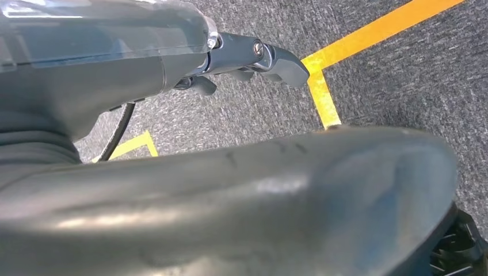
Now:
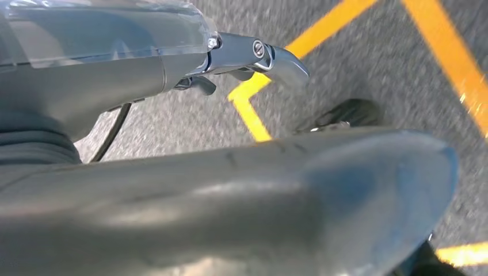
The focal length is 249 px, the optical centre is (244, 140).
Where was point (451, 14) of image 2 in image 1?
out of view
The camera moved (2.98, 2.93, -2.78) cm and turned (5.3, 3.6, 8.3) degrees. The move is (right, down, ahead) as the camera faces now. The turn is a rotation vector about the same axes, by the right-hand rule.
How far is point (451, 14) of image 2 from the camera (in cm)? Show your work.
Same point in image 1: out of view, so can't triangulate
Depth: about 44.1 cm
